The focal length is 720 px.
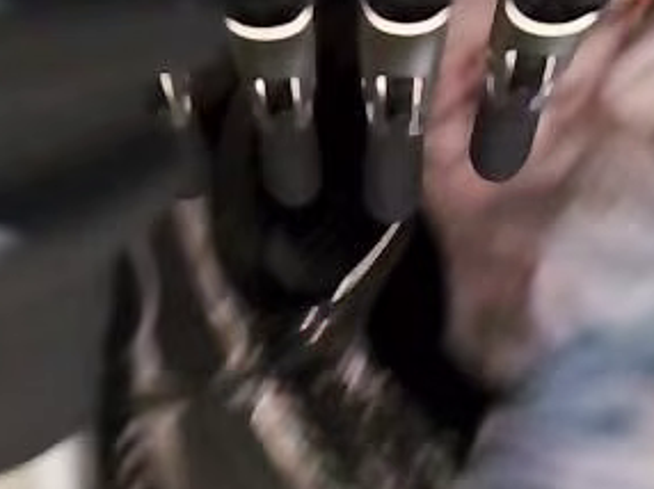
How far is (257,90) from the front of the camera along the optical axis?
0.149 m

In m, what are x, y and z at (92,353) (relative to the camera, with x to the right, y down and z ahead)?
(-0.023, 0.011, 0.070)

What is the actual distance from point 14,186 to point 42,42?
0.011 metres

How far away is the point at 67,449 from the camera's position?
71mm

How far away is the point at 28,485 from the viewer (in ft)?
0.223

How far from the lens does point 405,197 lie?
187 millimetres

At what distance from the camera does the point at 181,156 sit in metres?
0.066

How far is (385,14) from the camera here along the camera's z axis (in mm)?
137

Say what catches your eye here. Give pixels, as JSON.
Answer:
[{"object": "washing machine drum", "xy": [291, 449]}]

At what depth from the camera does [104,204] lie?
6.0cm

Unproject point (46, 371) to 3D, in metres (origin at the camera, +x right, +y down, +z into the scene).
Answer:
(-0.026, 0.012, 0.065)

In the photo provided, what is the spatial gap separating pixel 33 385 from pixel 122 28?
0.032m

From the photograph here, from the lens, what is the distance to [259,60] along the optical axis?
14.0cm
